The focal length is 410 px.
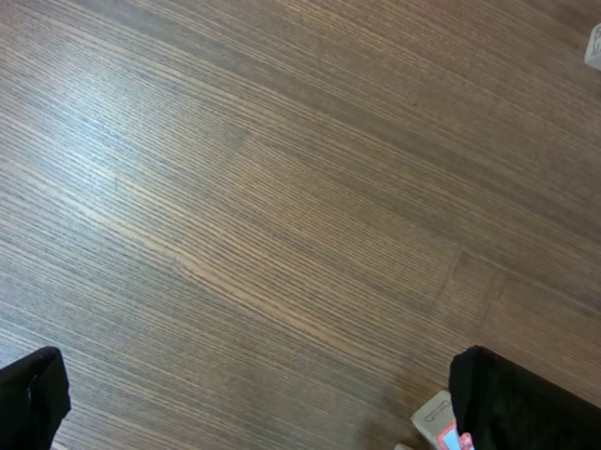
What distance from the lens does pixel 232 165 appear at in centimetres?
25.6

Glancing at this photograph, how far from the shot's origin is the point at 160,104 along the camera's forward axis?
25.1cm

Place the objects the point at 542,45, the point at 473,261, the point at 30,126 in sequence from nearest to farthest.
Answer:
the point at 30,126 < the point at 473,261 < the point at 542,45

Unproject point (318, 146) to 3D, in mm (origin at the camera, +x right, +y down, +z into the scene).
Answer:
(11, -51, 268)

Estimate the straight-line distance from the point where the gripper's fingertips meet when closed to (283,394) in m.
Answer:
0.17

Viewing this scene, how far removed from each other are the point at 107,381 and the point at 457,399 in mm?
209

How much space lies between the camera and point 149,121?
249 millimetres

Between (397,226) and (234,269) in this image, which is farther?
(397,226)

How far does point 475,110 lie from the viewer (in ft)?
0.95

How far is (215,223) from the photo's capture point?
0.25 m

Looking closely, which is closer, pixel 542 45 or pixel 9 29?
pixel 9 29

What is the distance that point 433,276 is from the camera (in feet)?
0.91

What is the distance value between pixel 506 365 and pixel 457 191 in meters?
0.21

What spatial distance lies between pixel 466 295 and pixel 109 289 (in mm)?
229

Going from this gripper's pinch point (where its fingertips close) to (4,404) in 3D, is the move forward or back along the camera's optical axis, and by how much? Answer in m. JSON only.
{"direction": "back", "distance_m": 0.026}

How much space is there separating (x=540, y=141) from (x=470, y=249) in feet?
0.31

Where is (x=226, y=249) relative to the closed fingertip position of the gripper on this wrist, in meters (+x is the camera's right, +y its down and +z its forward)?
(-0.038, -0.019, 0.157)

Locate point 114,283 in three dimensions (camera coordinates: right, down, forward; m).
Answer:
(-0.113, 0.035, 0.238)

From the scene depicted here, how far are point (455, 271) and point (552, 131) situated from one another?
0.12 meters

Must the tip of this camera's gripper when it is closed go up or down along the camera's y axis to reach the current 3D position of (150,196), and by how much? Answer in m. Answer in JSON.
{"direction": "up", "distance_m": 0.051}

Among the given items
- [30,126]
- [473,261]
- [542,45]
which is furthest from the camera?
[542,45]

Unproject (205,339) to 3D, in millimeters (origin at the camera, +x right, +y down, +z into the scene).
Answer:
(-58, 70, 246)

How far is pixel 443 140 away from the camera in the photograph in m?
0.28

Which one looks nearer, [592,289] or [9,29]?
[9,29]

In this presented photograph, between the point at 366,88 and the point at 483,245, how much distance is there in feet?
0.43

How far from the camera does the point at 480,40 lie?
0.29 meters

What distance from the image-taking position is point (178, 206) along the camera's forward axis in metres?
0.25
